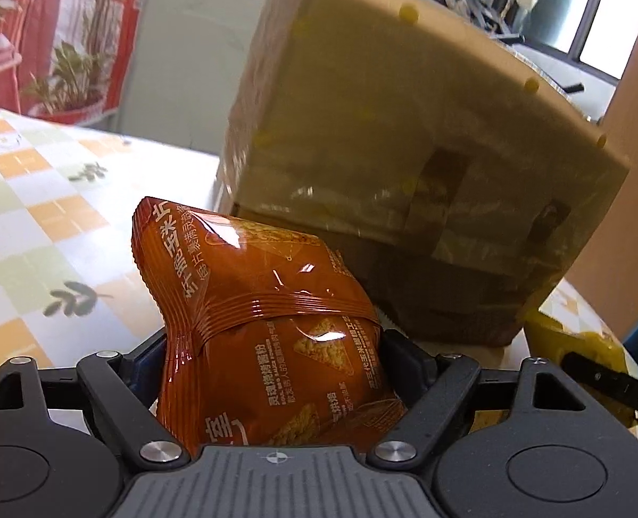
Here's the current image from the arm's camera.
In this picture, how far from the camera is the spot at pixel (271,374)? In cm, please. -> It's about 10.8 cm away.
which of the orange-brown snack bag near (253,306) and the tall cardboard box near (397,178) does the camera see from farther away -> My answer is the tall cardboard box.
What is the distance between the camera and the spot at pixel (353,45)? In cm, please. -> Depth: 17.0 cm.
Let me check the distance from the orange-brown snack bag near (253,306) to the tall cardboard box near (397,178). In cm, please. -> Just about 13.5 cm.
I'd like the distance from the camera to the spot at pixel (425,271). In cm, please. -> It's roughly 26.4 cm from the lens.
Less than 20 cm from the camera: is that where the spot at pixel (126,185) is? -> nope
